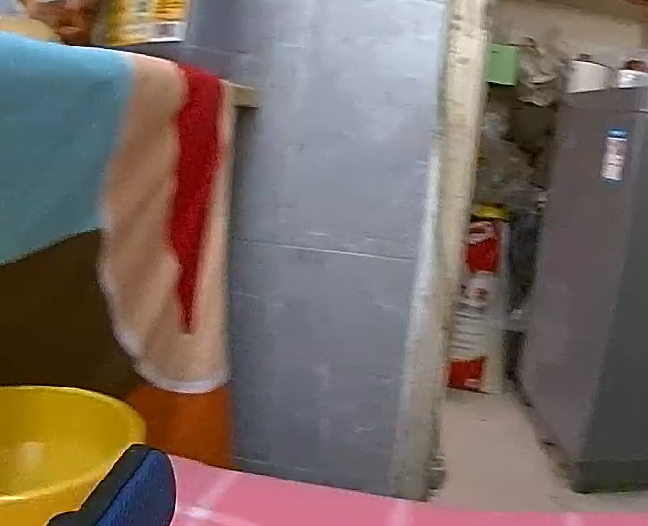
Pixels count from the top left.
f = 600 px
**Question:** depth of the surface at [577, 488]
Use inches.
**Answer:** Approx. 43.4 in.

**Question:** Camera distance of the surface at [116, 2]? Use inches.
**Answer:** Approx. 20.2 in.

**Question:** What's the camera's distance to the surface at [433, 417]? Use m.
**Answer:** Approx. 0.729 m.

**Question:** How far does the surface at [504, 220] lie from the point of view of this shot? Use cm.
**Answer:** Approx. 157.7 cm.

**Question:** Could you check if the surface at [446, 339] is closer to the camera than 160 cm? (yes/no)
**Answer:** Yes.

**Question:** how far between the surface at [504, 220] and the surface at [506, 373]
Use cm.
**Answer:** Approx. 43.2 cm.

